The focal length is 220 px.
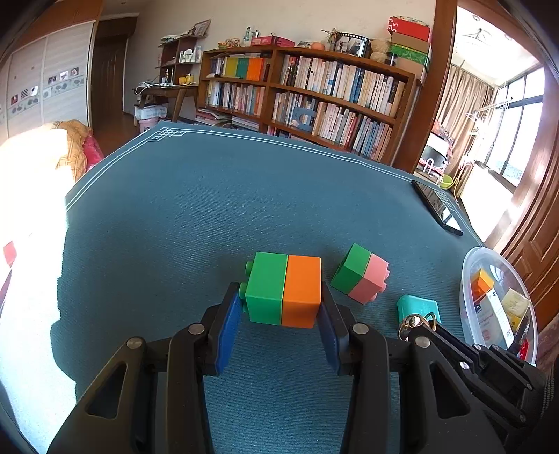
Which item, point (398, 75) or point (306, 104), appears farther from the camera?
point (306, 104)

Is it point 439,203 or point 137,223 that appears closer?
point 137,223

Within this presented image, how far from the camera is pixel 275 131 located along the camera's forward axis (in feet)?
4.225

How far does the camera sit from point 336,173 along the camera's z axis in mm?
358

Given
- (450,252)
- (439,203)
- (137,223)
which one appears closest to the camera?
(137,223)

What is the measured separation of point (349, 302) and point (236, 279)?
98 millimetres

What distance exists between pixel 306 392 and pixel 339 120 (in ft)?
3.891

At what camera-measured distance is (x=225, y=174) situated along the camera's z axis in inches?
11.37

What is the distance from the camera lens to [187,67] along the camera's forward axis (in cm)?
162.8

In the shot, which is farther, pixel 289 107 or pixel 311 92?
pixel 289 107

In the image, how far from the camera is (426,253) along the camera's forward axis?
0.783 feet

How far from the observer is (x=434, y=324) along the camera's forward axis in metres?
0.109

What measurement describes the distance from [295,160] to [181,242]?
9.96 inches

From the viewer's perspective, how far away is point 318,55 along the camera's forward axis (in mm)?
863

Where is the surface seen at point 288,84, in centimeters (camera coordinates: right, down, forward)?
(7.9, -91.3, 108.6)

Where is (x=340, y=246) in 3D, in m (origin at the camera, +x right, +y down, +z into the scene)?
(0.068, 0.014, 0.221)

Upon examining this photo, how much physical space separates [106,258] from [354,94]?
1.189 metres

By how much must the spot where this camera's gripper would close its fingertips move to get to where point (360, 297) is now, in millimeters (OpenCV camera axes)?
(73, 20, 39)

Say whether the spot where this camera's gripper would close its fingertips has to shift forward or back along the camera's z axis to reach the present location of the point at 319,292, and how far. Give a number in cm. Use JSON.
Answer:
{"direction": "back", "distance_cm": 2.7}

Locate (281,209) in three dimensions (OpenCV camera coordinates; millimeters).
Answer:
(6, -27, 249)

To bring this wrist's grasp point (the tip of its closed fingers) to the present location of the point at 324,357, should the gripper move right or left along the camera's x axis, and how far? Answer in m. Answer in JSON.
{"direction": "right", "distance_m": 0.035}

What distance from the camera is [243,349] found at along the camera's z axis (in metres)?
0.130

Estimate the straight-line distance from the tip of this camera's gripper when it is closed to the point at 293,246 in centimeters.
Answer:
8.4

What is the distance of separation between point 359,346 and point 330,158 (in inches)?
15.82

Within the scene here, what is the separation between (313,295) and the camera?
10.3cm

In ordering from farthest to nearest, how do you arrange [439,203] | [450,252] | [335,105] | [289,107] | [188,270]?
[289,107] > [335,105] > [439,203] > [450,252] > [188,270]

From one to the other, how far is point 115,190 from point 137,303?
17.7cm
